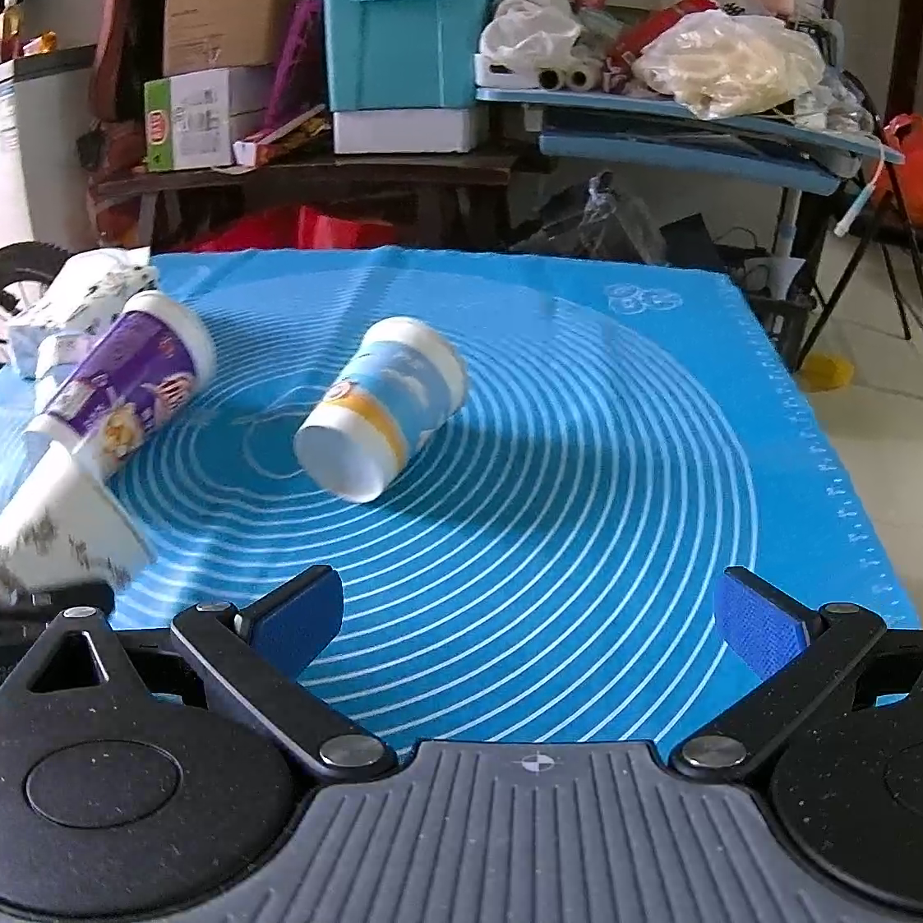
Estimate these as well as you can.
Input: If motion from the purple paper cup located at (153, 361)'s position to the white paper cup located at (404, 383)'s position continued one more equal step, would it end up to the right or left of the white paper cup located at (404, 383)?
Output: right
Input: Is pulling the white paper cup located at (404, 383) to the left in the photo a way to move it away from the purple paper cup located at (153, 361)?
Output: no
